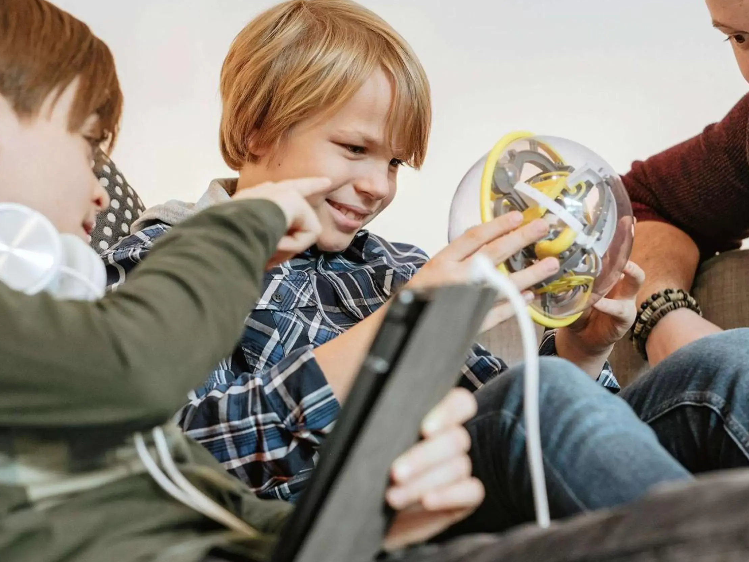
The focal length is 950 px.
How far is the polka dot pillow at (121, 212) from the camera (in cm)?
160.2
